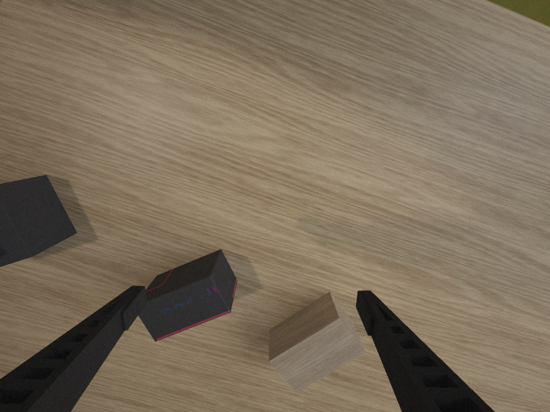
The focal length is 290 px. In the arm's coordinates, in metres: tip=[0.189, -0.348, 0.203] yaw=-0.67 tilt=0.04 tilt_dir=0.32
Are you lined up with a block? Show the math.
Block: at (313, 342)
Going straight down, the gripper lands at: (261, 203)
Offset right in the picture ≈ 0.056 m
Offset up in the picture ≈ -0.135 m
Picture right, in the arm's axes = (cos(yaw), sin(yaw)) = (cos(-0.67), sin(-0.67)) = (0.784, -0.621)
Picture up, in the arm's axes = (-sin(yaw), cos(yaw)) = (0.621, 0.784)
Move = offset right · picture right + offset up · picture up = 0.056 · (0.784, -0.621) + (-0.135) · (0.621, 0.784) = (-0.040, -0.141) m
New position = tip + move = (0.189, -0.348) + (-0.040, -0.141) = (0.149, -0.489) m
Length of the move = √((-0.040)² + (-0.141)²) = 0.147 m
Lined up (within 0.02 m)? 0.147 ≥ 0.02, so no
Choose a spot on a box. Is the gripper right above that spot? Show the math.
Box: at (189, 295)
Going straight down, the gripper lands at: (261, 203)
Offset right in the picture ≈ -0.065 m
Offset up in the picture ≈ -0.074 m
Picture right, in the arm's axes = (cos(yaw), sin(yaw)) = (cos(-0.67), sin(-0.67)) = (0.784, -0.621)
Picture up, in the arm's axes = (-sin(yaw), cos(yaw)) = (0.621, 0.784)
Move = offset right · picture right + offset up · picture up = -0.065 · (0.784, -0.621) + (-0.074) · (0.621, 0.784) = (-0.097, -0.018) m
New position = tip + move = (0.189, -0.348) + (-0.097, -0.018) = (0.092, -0.366) m
Length of the move = √((-0.097)² + (-0.018)²) = 0.099 m
Lined up (within 0.02 m)? 0.099 ≥ 0.02, so no
